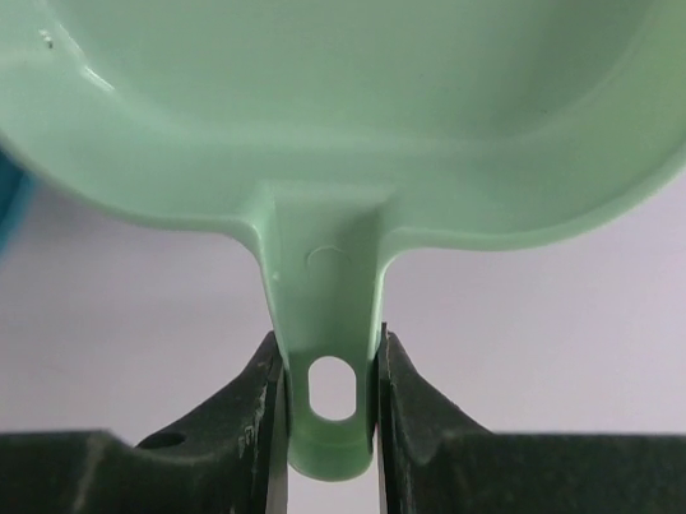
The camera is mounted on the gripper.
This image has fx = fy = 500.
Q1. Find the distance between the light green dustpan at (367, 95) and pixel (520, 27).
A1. roughly 3.4 centimeters

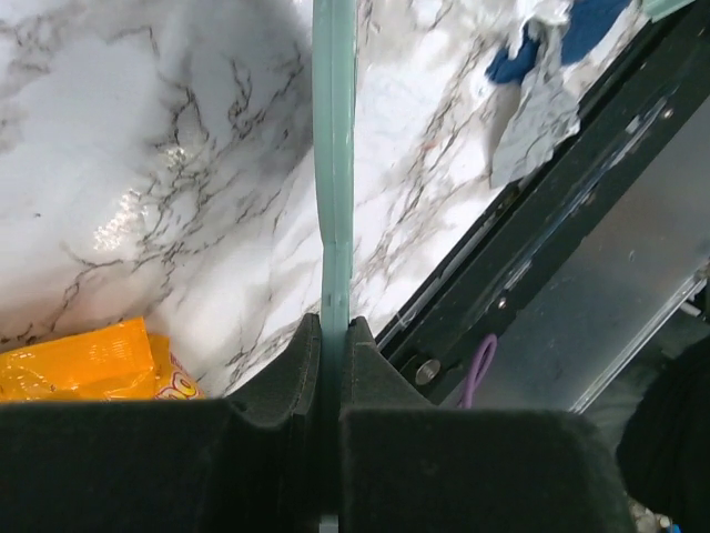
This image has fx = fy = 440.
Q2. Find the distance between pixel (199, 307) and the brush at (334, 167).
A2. roughly 17.2 centimeters

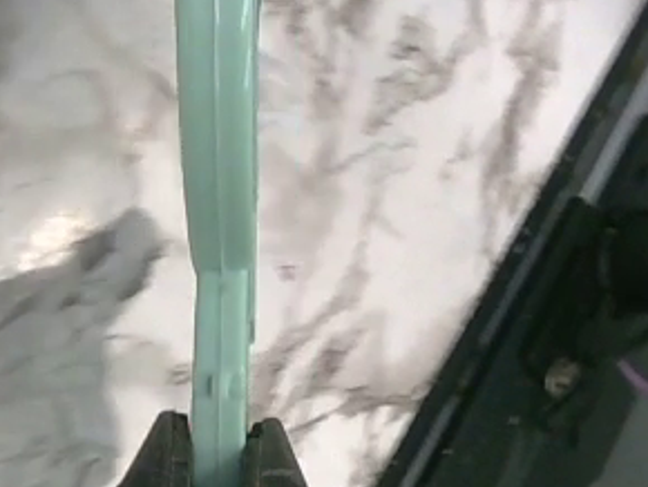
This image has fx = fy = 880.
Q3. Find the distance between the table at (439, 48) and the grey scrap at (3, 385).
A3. roughly 27.2 centimeters

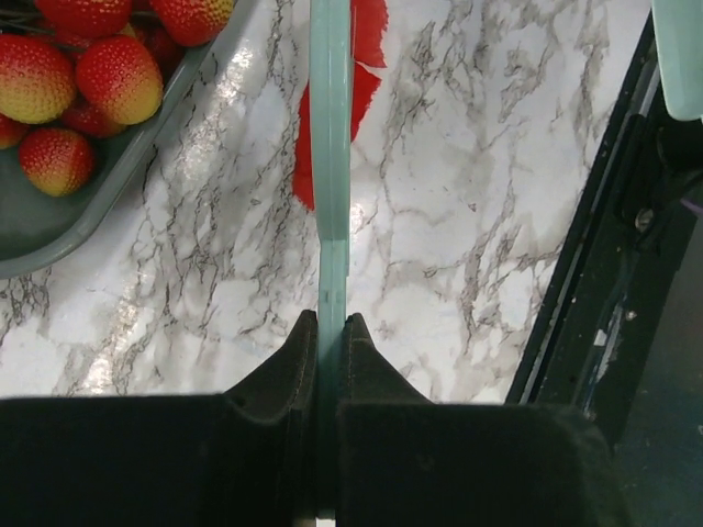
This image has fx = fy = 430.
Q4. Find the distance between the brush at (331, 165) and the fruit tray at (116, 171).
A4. roughly 15.4 centimeters

